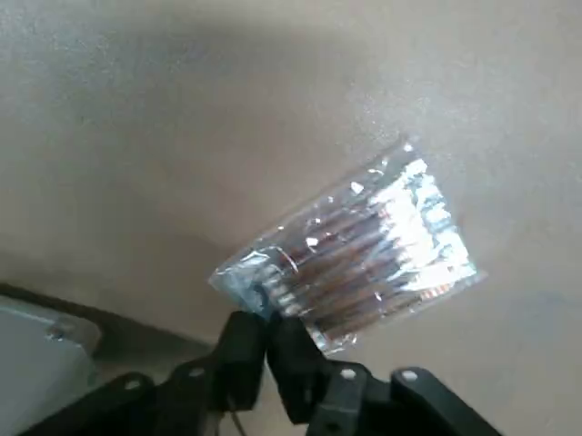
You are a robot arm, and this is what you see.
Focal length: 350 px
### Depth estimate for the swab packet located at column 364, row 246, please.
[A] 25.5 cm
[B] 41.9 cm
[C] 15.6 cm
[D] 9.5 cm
C

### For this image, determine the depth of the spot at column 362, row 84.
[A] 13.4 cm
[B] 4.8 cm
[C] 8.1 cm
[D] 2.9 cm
A

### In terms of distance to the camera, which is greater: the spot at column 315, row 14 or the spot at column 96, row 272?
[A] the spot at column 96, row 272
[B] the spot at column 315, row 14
A

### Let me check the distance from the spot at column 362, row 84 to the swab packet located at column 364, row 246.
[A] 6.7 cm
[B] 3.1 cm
A

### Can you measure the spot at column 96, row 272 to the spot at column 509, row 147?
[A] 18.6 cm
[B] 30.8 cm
A

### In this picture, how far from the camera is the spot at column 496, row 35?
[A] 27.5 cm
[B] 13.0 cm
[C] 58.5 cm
B

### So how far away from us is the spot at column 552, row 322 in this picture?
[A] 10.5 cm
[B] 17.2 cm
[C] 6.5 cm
B

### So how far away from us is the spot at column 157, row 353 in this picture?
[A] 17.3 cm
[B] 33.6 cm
A

